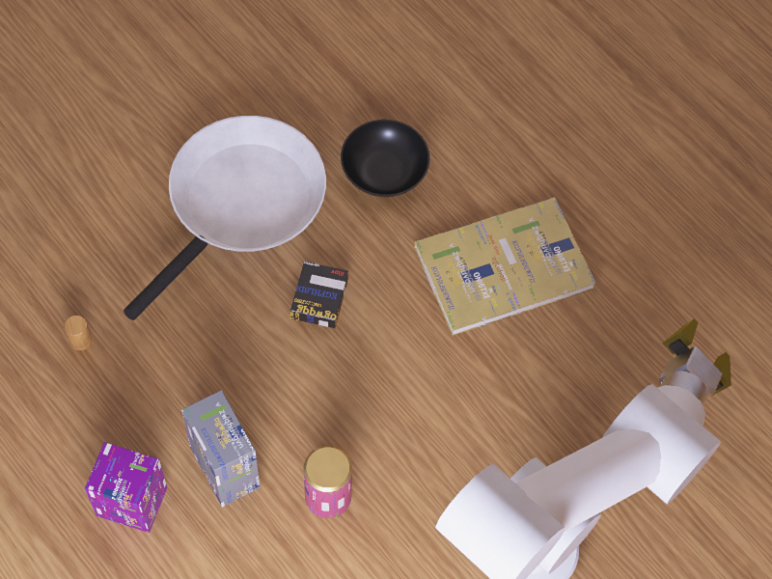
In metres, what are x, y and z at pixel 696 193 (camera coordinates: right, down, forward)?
(0.487, -0.151, 2.449)

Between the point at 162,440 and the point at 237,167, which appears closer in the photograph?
the point at 162,440

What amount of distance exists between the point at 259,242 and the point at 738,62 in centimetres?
84.9

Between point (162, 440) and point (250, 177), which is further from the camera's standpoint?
point (250, 177)

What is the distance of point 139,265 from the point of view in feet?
7.755

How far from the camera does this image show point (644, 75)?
2545 millimetres

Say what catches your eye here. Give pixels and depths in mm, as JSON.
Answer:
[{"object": "pan", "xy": [239, 191], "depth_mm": 2421}, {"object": "cylinder", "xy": [77, 332], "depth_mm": 2252}]

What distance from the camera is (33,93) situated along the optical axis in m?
2.495

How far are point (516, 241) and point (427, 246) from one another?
13.8cm

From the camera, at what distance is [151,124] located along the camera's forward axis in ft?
8.120

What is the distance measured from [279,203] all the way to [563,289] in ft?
1.497

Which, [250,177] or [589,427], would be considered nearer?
[589,427]

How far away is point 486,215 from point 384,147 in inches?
7.79

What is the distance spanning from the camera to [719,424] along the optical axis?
2.278 metres

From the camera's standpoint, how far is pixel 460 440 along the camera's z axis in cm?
225.4

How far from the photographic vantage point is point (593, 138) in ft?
8.164

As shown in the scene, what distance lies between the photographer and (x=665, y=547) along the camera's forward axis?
7.193ft

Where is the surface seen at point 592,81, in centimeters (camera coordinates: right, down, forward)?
(33.5, -33.8, 253.6)
